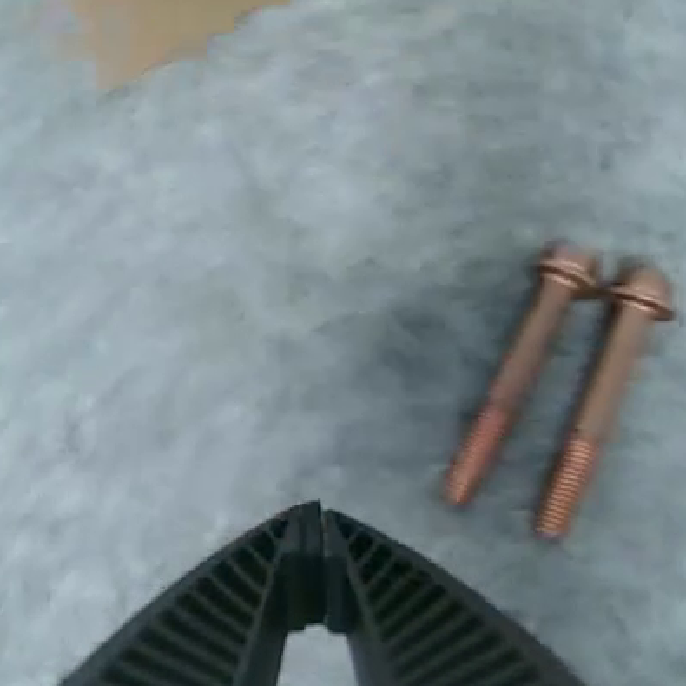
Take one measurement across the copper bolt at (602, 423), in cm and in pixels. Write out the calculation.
True size ≈ 7.1 cm
Edge pixels: (571, 525), (650, 268)
Apparent size = √((650 − 571)² + (525 − 268)²) = 269 px
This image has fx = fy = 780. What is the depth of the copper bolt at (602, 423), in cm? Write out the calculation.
Depth = focal length × true size / apparent size = 780 × 7.1 / 269 = 20.6 cm
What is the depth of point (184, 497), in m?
0.213
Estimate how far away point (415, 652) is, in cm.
9.5
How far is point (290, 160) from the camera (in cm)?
22.6
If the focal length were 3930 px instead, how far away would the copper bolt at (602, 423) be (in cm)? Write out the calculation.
Depth = focal length × true size / apparent size = 3930 × 7.1 / 269 = 103.7 cm
